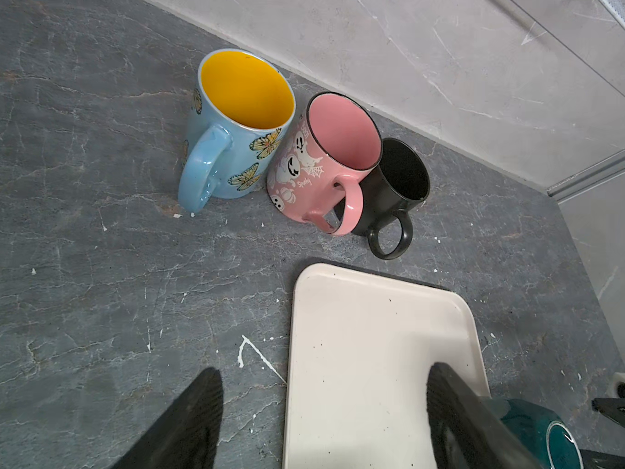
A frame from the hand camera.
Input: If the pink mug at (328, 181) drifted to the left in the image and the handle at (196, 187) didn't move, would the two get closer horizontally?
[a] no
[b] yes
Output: b
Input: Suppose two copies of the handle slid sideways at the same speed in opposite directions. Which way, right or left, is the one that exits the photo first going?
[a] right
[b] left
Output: b
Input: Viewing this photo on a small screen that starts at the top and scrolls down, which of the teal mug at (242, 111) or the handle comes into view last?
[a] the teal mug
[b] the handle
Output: b
